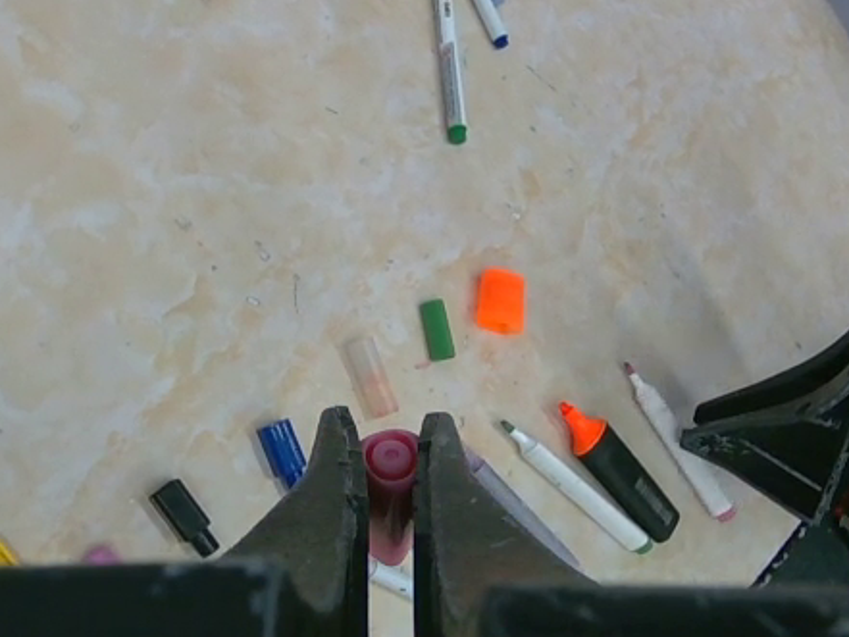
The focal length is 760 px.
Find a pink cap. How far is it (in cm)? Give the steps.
Location: (391, 451)
Edges: (389, 432), (389, 564)
Size in the image = 564 - 432 = 132 px
Physical size ≈ 2.2 cm
Depth = focal length * physical size / size in the image = 760 * 2.2 / 132 = 12.7 cm
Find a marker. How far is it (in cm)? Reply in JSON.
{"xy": [536, 455], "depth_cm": 39.1}
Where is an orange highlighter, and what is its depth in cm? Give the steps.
Location: (601, 451)
Edges: (561, 402), (669, 535)
Size in the image = sqrt((669 - 561)^2 + (535 - 402)^2) = 171 px
Physical size ≈ 9.8 cm
Depth = focal length * physical size / size in the image = 760 * 9.8 / 171 = 43.6 cm
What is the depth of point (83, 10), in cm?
34.6
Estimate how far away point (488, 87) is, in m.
0.45
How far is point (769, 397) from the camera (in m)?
0.41
